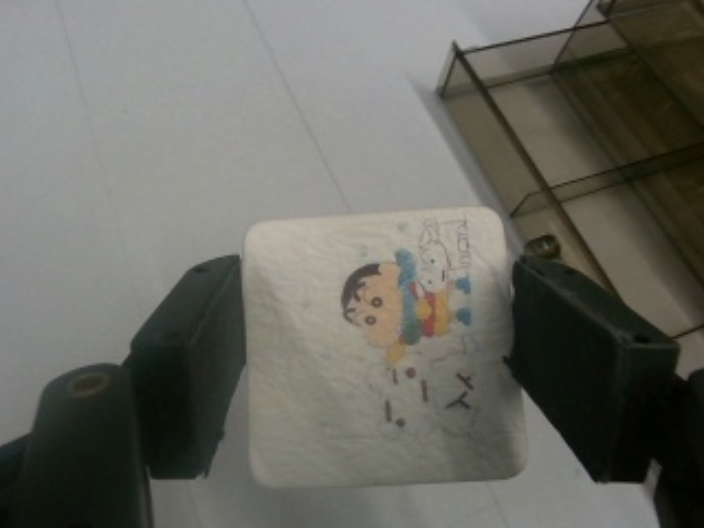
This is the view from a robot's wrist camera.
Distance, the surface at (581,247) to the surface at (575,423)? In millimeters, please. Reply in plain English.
Just about 116 mm.

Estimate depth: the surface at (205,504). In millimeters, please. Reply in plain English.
I'd estimate 148 mm.

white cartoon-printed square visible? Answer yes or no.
Yes.

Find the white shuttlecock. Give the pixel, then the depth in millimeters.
I can't answer that: there isn't a white shuttlecock in the photo.

